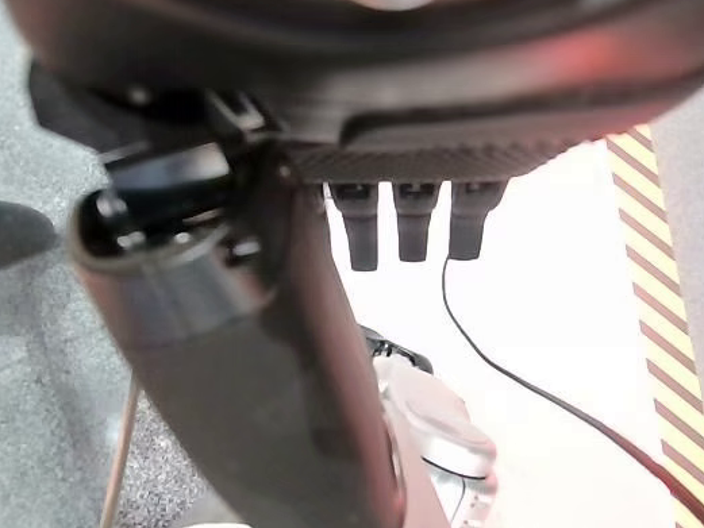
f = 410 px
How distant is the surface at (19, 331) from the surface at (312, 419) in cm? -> 80.0 cm
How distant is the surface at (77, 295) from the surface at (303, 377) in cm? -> 76.4 cm
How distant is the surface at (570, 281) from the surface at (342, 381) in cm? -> 73.5 cm
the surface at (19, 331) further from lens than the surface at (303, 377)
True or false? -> true
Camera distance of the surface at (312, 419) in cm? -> 6.8 cm
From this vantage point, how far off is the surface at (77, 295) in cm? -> 69.1 cm
